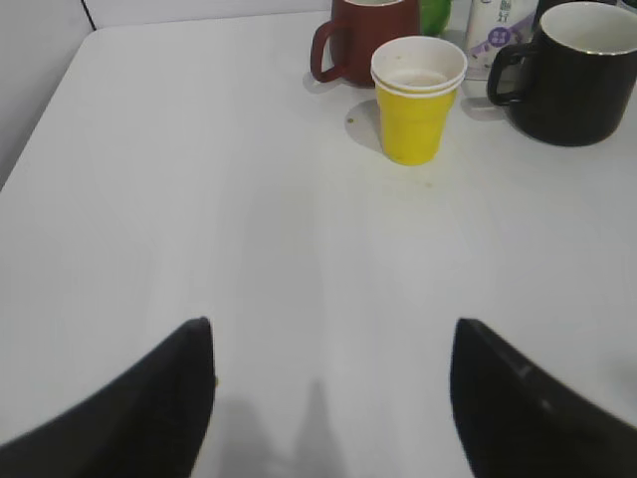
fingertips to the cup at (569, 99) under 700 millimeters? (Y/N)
Y
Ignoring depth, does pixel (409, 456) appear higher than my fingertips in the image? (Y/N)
N
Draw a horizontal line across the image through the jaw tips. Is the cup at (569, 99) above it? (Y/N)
Y
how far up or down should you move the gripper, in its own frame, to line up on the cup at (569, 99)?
28 millimeters up
